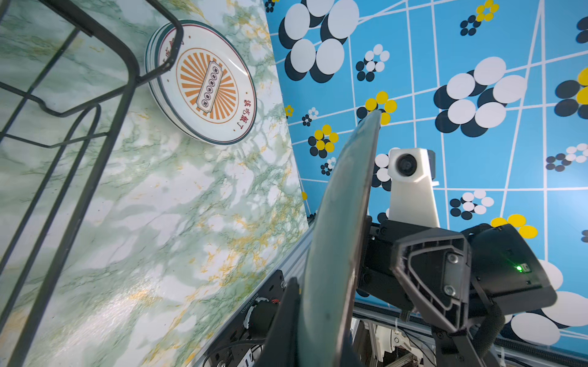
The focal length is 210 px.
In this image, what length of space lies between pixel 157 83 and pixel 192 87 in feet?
0.177

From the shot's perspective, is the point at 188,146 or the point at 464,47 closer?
the point at 188,146

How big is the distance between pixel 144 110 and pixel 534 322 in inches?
34.09

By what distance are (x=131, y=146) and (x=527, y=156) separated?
0.673m

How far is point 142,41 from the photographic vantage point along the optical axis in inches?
11.26

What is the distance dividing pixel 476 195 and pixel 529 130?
0.486 ft

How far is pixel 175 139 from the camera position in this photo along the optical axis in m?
0.315

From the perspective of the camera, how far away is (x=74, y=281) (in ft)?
0.720

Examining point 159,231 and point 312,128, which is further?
point 312,128

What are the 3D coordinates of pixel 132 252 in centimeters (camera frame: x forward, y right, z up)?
(26.2, -22.3, -9.8)

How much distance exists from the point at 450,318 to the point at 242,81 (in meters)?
0.422

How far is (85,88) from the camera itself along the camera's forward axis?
0.236 meters

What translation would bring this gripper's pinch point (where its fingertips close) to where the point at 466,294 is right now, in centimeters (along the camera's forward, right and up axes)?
(5.5, 11.6, -3.3)

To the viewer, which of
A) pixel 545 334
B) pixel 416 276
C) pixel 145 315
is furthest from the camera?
pixel 545 334

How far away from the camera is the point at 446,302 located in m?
0.141

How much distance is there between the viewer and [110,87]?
253mm

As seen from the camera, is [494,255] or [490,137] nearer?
[494,255]

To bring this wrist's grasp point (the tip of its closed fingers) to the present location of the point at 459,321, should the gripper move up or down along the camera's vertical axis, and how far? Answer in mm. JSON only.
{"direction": "down", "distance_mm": 46}

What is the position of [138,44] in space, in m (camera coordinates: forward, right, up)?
(0.282, -0.232, 0.162)

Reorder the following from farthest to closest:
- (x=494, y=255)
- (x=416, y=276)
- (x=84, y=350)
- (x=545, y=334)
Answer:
1. (x=545, y=334)
2. (x=84, y=350)
3. (x=494, y=255)
4. (x=416, y=276)

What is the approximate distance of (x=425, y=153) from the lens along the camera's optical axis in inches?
7.83

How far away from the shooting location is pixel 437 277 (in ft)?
0.472

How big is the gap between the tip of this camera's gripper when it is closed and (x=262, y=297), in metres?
0.403

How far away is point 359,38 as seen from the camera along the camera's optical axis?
490 millimetres

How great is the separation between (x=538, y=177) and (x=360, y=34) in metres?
0.461

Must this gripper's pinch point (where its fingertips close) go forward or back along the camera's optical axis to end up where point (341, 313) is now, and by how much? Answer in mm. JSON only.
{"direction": "back", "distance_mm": 34}

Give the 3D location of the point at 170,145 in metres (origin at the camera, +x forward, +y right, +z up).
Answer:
(0.308, -0.205, 0.035)
